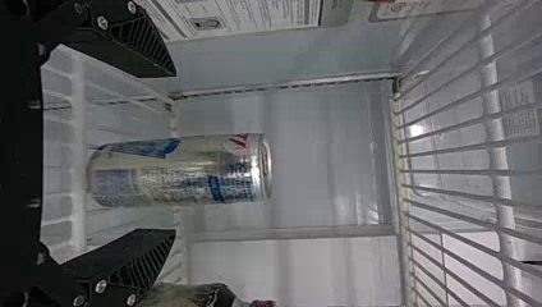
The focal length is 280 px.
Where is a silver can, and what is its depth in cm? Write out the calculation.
Position in the image: (210, 169)
Edge pixels: (177, 139), (181, 205)
Span in the image = √((181 − 177)² + (205 − 139)²) = 66 px
True span ≈ 4.9 cm
Depth = focal length × true span ÷ span in the image = 280 × 4.9 ÷ 66 = 20.8 cm
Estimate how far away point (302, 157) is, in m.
0.359
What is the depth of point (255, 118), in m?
0.365
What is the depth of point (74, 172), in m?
0.193
